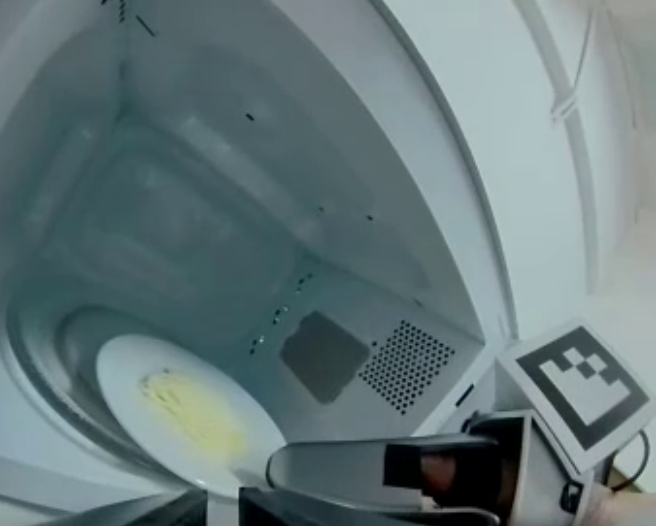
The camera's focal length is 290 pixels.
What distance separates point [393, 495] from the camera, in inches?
I'd say 4.4 inches.
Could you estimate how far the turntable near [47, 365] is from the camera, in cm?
The camera is 10.0 centimeters from the turntable near [47, 365].
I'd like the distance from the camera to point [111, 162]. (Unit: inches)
Point [111, 162] sits about 10.3 inches away.
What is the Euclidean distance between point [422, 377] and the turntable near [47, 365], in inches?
About 10.3 inches apart.
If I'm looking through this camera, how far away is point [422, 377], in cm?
Close to 23.1 centimeters.
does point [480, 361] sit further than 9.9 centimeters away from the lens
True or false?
true
